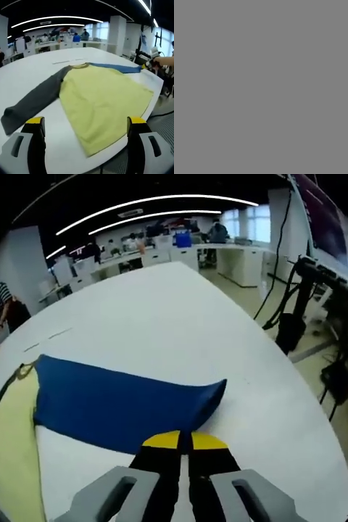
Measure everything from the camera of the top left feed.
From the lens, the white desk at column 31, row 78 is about 0.33 m away.
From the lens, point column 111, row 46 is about 3.73 m away.
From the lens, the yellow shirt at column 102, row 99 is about 0.24 m away.
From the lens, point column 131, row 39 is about 3.41 m away.
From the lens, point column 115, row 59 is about 0.65 m away.
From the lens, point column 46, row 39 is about 4.22 m away.
